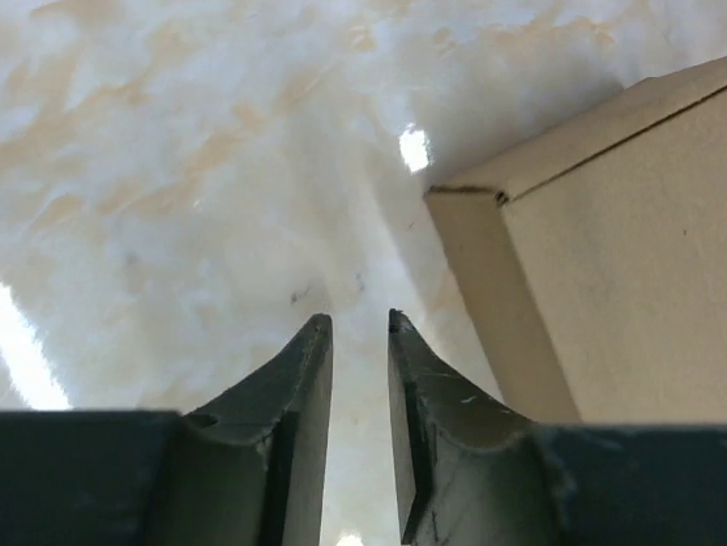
Does the spot at 653,281 lie beyond 30 cm of the camera? Write 1 for yes and 0 for no.
0
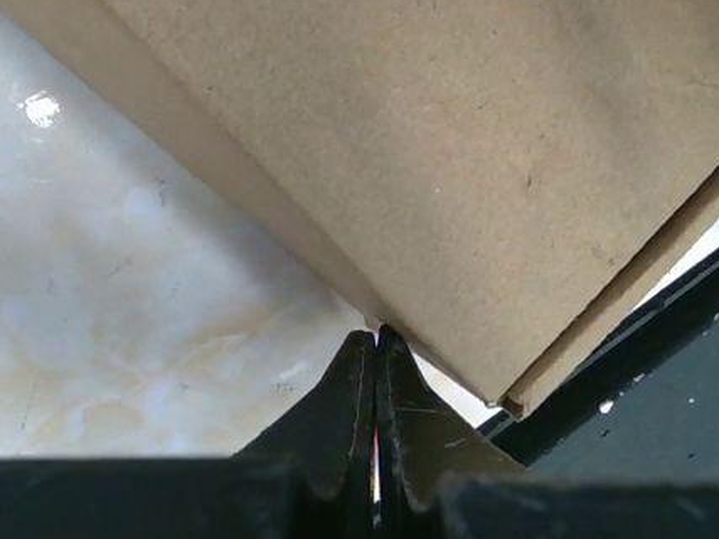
Does the spot at 347,229 lie beyond 20 cm of the camera? Write 1 for yes and 0 for no.
0
